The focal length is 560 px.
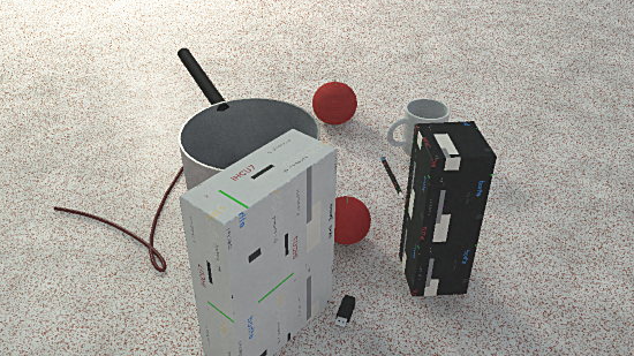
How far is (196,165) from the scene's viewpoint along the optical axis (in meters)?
0.724

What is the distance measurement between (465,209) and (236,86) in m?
0.653

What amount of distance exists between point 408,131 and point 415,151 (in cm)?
29.3

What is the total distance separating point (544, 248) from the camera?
771 millimetres

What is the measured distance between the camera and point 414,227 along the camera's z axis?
664 mm

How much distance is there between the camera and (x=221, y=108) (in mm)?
854

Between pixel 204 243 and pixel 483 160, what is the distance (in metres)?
0.294

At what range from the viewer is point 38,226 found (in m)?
0.788

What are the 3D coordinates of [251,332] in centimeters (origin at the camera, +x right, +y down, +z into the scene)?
(-6.6, 15.4, 57.0)

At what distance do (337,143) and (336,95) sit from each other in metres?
0.085

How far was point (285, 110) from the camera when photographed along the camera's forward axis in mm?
861

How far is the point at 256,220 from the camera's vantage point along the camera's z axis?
19.62 inches

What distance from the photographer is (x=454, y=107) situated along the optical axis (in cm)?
107.8

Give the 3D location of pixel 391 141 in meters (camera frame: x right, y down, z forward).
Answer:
(0.122, -0.061, 0.920)
